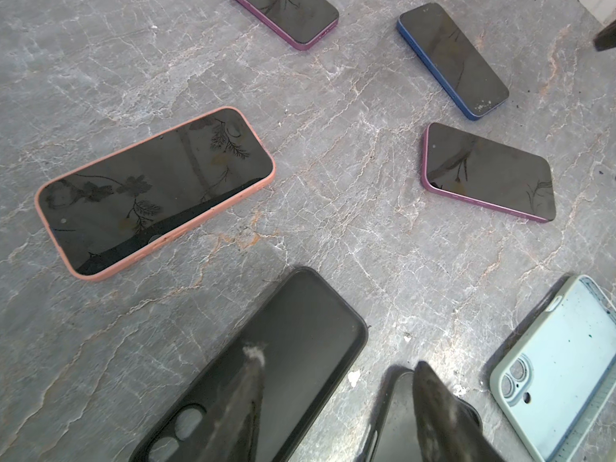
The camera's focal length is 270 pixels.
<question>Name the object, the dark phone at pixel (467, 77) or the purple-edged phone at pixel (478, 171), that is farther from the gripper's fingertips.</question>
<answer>the dark phone</answer>
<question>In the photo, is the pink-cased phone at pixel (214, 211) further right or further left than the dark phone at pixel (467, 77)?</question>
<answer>left</answer>
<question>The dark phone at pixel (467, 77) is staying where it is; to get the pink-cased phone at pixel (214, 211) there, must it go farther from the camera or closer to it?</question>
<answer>farther</answer>
